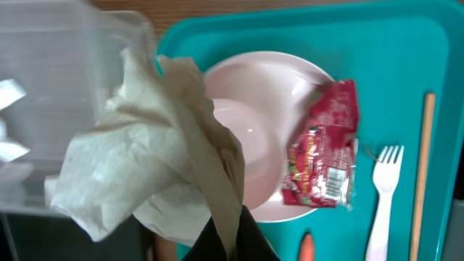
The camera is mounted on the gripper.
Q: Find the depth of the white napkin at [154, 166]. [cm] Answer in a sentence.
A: Seen from the camera, the white napkin at [154, 166] lies at a depth of 10.5 centimetres.
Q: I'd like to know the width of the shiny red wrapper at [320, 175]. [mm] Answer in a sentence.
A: A grasp on the shiny red wrapper at [320, 175] requires a jaw opening of about 56 millimetres.
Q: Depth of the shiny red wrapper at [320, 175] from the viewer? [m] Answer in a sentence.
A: The estimated depth of the shiny red wrapper at [320, 175] from the camera is 0.236 metres.
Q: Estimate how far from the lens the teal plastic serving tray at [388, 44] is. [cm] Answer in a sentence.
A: The z-distance from the camera to the teal plastic serving tray at [388, 44] is 22.5 centimetres.
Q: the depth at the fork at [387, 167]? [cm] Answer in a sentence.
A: The distance from the camera to the fork at [387, 167] is 24.7 centimetres.
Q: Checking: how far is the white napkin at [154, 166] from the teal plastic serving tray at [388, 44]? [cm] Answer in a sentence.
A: distance from the white napkin at [154, 166] to the teal plastic serving tray at [388, 44] is roughly 24.3 centimetres
